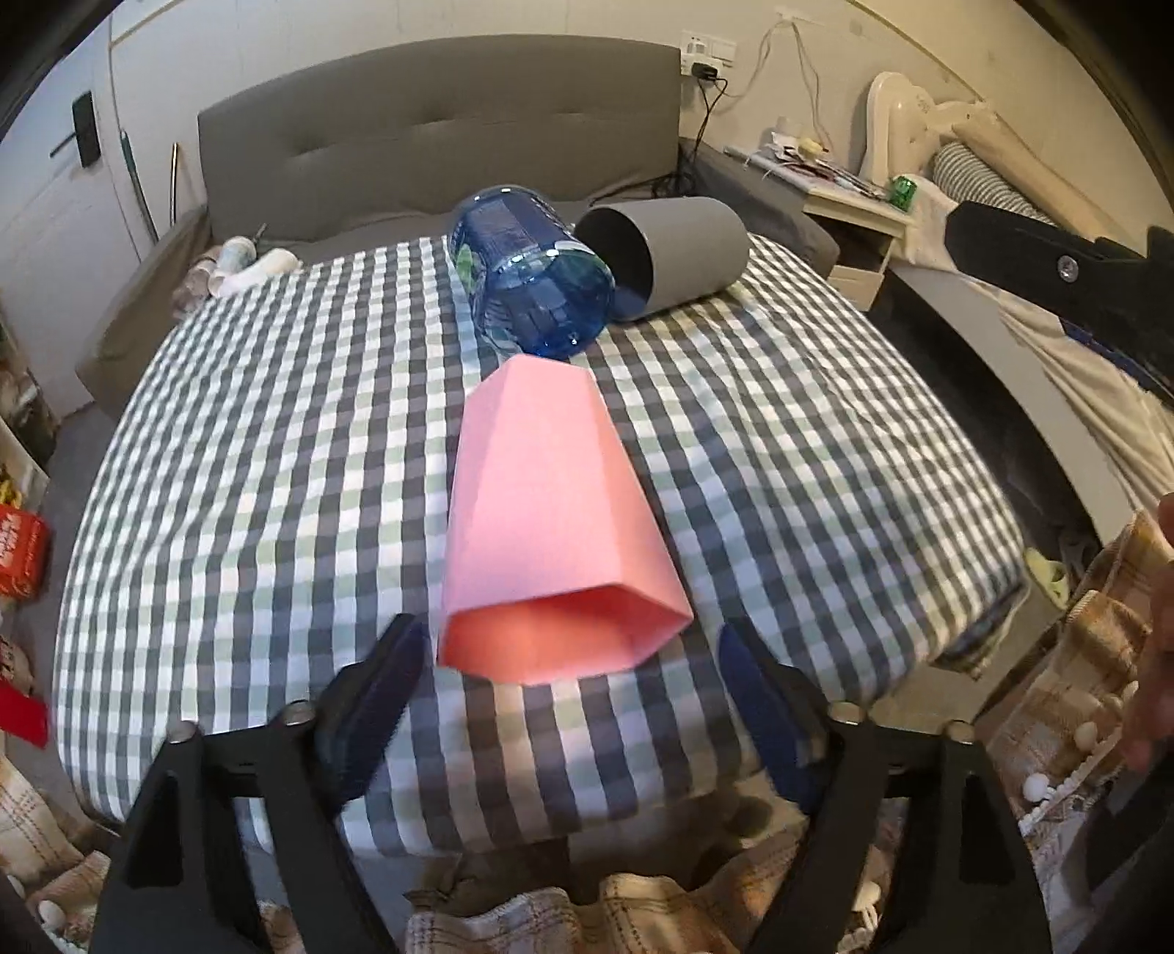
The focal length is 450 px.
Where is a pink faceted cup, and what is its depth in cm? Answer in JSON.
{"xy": [551, 529], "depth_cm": 10.7}
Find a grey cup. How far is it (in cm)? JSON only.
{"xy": [668, 254], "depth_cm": 21.3}
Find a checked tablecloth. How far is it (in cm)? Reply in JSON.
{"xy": [257, 478], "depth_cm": 18.0}
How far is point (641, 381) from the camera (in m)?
0.225
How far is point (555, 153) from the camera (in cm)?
81.9
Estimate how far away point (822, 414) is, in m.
0.221
